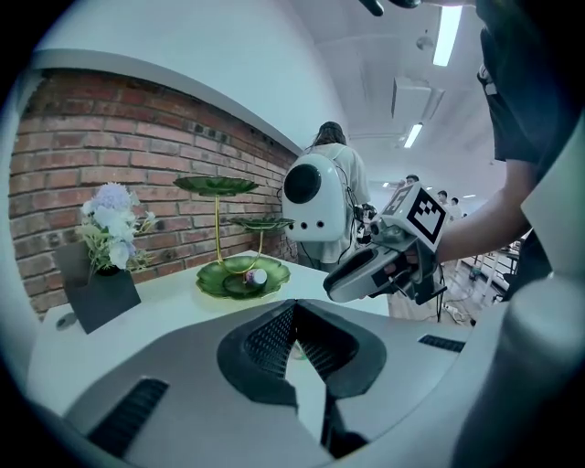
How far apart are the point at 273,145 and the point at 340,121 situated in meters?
2.03

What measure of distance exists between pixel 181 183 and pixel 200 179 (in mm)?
46

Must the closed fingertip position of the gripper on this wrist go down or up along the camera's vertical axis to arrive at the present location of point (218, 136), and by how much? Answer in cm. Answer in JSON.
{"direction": "up", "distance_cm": 51.3}

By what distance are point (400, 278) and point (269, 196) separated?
0.88m

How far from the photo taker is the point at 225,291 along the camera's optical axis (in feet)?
1.00

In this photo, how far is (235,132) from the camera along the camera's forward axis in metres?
0.60

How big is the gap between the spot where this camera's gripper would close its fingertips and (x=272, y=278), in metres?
0.29

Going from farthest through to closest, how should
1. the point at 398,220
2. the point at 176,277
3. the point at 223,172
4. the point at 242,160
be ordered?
the point at 242,160 → the point at 223,172 → the point at 176,277 → the point at 398,220

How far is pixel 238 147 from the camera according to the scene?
0.64 m

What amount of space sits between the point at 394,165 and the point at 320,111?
3320 millimetres

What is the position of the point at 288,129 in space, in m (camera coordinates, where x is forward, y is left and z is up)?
(0.762, 0.034, 0.671)

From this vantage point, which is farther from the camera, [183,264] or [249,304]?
[183,264]

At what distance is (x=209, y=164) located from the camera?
52.7 centimetres

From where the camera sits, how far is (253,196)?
79.8 centimetres

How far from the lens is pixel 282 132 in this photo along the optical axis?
718 millimetres

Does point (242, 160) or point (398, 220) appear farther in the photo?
point (242, 160)

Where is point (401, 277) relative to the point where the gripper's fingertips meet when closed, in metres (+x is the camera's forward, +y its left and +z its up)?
(0.057, -0.149, -0.010)

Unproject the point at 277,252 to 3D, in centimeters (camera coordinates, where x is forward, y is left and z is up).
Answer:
(109.5, 13.0, -15.1)

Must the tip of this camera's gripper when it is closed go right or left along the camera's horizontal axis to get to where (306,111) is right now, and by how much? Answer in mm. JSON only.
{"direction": "right", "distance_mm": 102}

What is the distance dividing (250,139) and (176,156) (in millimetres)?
438

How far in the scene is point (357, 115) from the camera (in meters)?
2.23

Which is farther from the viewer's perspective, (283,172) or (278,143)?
(283,172)

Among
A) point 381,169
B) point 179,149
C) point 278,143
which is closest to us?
point 179,149

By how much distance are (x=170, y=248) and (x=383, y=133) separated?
4.07 m

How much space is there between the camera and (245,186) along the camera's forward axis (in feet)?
0.80

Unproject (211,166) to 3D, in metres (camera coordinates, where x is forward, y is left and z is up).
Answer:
(0.537, 0.371, 0.304)

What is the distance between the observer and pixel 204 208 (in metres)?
0.54
